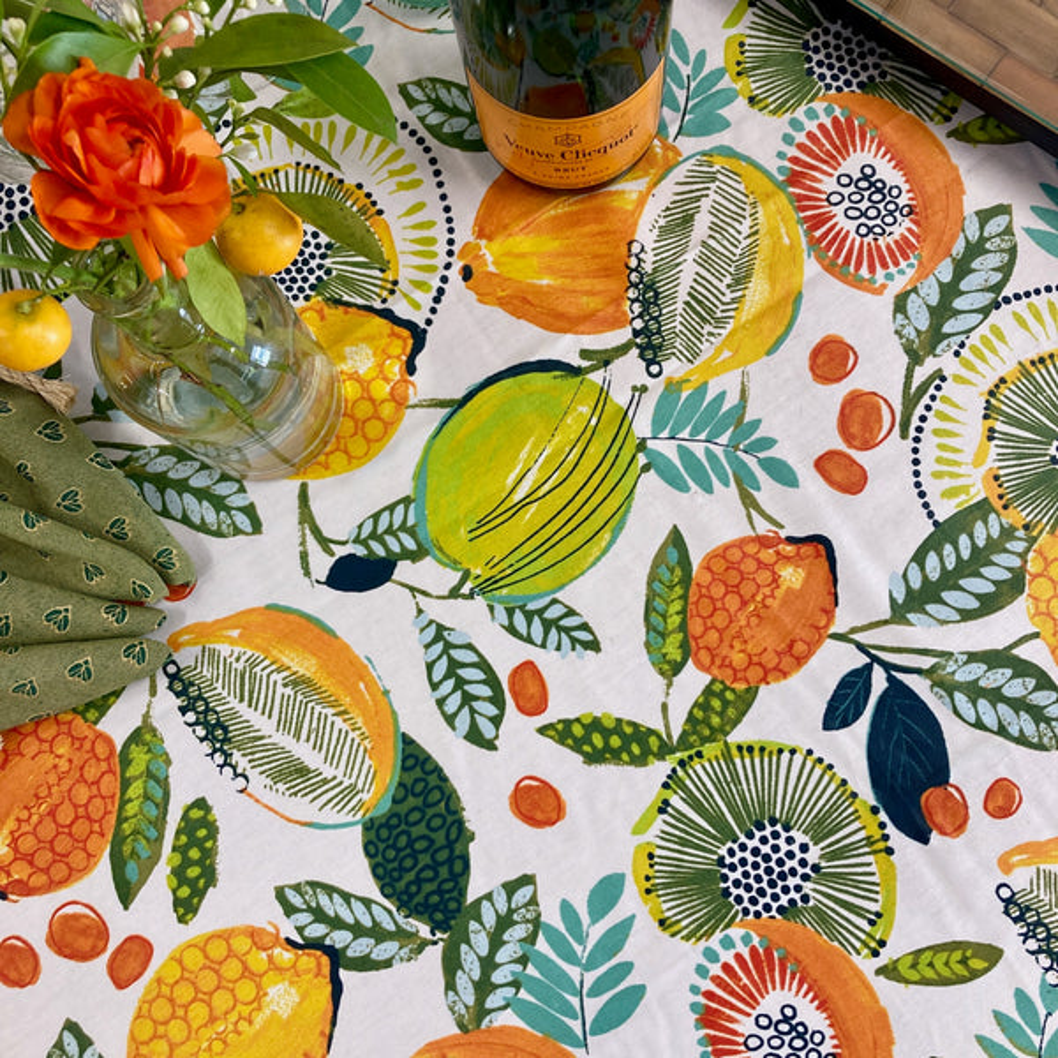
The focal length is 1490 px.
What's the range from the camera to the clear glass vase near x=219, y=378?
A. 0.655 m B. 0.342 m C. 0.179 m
A. 0.655 m
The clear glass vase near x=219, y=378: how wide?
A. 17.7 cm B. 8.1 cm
B. 8.1 cm
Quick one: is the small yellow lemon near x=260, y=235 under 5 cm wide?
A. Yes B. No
A. Yes
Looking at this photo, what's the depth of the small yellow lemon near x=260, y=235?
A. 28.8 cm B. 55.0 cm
B. 55.0 cm
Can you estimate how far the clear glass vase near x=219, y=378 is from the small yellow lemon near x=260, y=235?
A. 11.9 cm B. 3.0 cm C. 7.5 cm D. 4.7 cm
A. 11.9 cm
